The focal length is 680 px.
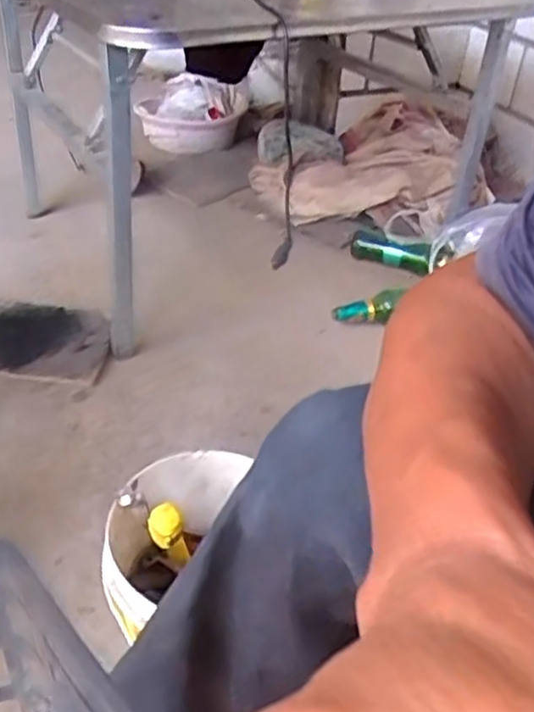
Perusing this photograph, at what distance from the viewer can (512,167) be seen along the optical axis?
5.493ft

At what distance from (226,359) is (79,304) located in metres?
0.33

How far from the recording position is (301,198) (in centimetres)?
154.5

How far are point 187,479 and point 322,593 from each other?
0.41 meters

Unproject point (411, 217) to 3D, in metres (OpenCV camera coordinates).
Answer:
(0.297, -0.286, 1.401)

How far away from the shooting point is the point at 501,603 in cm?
13.5

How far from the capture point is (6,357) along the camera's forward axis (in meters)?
1.13

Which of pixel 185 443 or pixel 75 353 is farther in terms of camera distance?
pixel 75 353

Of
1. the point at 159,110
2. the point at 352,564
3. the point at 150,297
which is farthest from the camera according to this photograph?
the point at 159,110

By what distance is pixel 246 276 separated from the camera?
140.5 centimetres

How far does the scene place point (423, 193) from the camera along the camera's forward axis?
56.76 inches

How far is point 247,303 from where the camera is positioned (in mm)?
1347

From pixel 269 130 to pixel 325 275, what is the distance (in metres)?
0.48

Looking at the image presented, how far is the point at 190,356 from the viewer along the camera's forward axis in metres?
1.19

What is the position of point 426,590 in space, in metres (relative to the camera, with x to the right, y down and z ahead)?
(0.033, 0.048, 0.143)

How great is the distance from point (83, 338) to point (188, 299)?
9.22 inches

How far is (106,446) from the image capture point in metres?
1.01

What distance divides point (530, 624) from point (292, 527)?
0.764 ft

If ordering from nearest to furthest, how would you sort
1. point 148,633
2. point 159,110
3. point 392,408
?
1. point 392,408
2. point 148,633
3. point 159,110

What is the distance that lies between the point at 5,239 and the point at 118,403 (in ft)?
2.09

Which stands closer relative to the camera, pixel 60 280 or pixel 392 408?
pixel 392 408

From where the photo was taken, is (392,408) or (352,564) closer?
(392,408)

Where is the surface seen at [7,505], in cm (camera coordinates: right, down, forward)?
(-34.3, 19.7, 89.2)
